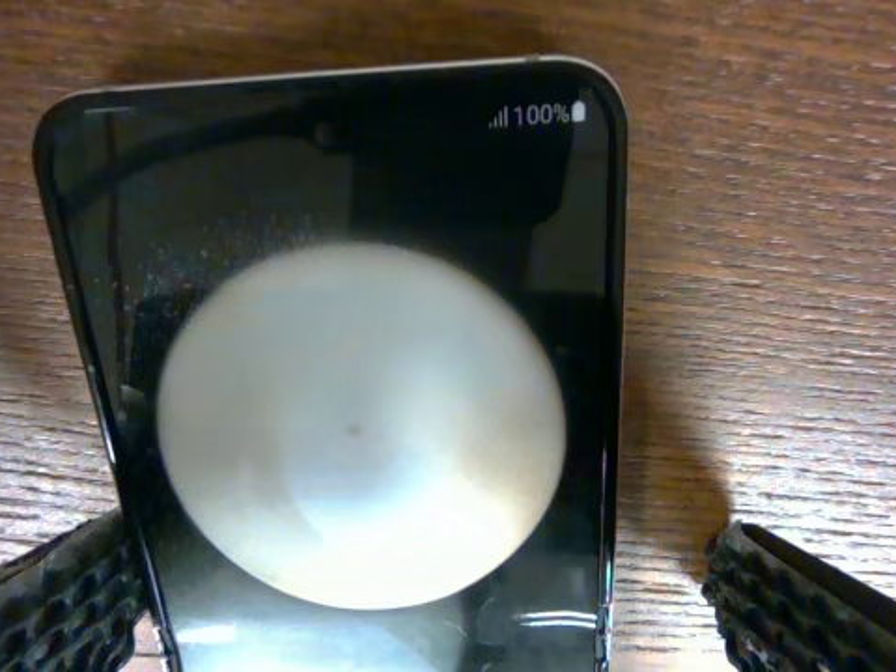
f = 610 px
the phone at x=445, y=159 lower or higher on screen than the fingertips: higher
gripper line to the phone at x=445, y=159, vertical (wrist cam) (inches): up by 2.4
